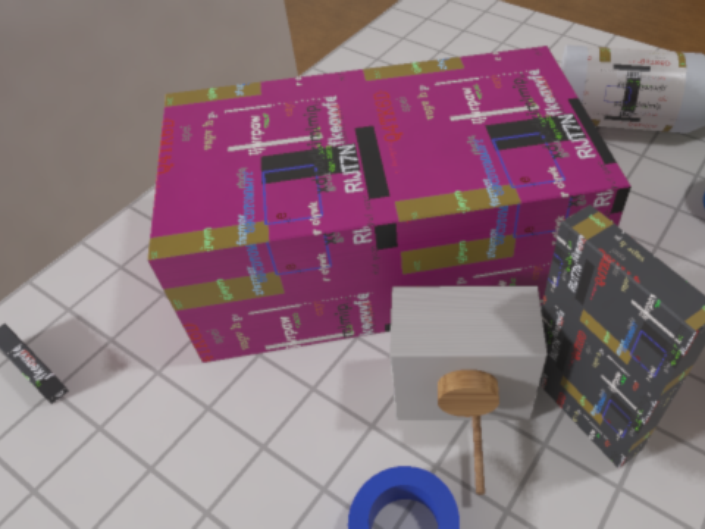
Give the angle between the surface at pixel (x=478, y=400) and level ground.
Approximately 90°
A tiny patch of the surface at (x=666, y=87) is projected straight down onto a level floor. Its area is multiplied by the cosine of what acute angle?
Approximately 50°
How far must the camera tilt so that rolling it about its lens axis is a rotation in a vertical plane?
Approximately 50°
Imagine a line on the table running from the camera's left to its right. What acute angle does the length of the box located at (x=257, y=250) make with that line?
Approximately 7°
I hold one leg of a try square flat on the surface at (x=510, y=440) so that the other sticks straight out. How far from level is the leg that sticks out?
Approximately 90°
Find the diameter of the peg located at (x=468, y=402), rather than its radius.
Approximately 2.9 cm
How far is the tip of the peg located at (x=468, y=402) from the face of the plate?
Approximately 1.0 cm
